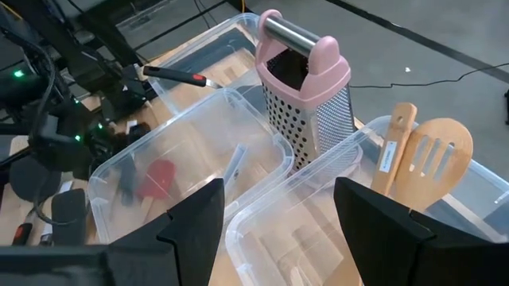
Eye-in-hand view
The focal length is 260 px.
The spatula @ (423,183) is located 22.1 cm from the end effector's fingertips.
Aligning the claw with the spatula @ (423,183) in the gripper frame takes 15.8 cm right and 7.6 cm down.
